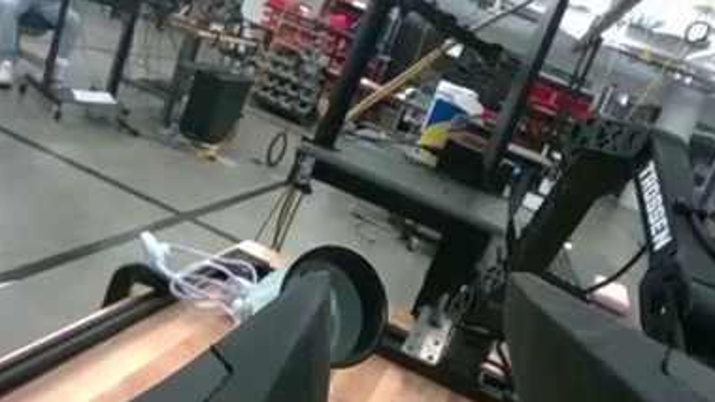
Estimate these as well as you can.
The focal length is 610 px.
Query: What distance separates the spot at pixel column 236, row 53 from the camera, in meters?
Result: 4.1 m
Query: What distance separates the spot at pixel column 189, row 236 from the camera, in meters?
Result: 2.8 m
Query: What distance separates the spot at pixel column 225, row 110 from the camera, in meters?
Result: 4.0 m
